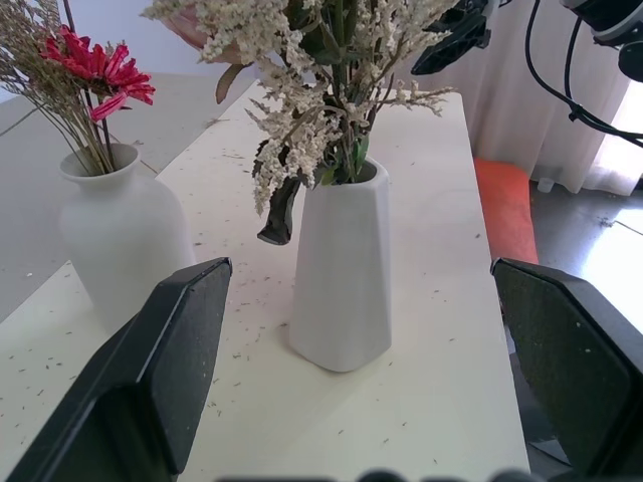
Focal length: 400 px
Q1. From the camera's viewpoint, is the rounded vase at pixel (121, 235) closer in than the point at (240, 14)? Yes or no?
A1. No.

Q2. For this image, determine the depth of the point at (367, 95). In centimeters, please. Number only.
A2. 16.2

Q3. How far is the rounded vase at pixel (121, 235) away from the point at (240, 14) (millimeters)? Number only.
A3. 169

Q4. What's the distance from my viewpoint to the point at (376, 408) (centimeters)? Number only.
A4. 25.7

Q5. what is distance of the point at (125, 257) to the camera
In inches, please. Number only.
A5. 9.4

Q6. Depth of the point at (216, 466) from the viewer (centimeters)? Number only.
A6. 23.0

